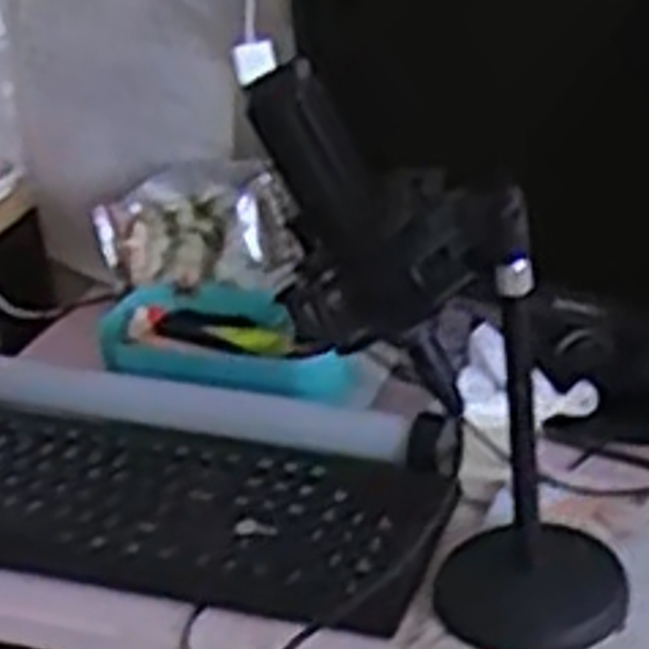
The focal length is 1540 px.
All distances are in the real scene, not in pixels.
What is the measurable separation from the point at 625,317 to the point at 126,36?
0.455m

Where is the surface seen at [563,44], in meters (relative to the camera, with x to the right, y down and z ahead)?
(0.167, -0.195, 1.068)

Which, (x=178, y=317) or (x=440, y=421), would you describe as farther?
(x=178, y=317)

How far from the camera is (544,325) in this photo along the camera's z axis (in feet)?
3.694

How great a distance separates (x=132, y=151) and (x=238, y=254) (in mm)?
138

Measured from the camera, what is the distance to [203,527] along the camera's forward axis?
984 millimetres

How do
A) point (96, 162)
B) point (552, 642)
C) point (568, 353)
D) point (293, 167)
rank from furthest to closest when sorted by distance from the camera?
point (96, 162) > point (568, 353) > point (552, 642) > point (293, 167)

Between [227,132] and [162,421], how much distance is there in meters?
0.262

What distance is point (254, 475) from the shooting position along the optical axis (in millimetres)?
1016

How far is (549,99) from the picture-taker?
1085 mm

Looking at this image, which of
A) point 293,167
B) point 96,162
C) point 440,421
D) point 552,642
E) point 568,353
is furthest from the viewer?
point 96,162

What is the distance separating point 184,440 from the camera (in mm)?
1064

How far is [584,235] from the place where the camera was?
111.2 cm

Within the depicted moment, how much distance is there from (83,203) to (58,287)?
0.082 m

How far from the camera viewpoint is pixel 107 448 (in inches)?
42.31

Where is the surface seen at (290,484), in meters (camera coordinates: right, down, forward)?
(-0.022, 0.105, 1.014)

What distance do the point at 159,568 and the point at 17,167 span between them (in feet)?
1.657

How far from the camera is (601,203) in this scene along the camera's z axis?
1098 mm

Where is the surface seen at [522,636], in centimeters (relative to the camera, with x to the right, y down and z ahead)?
(11.5, 18.2, 88.9)

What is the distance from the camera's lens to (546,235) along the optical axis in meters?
1.116

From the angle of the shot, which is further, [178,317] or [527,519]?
[178,317]

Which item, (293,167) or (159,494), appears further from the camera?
(159,494)

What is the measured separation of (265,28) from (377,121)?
0.342 ft
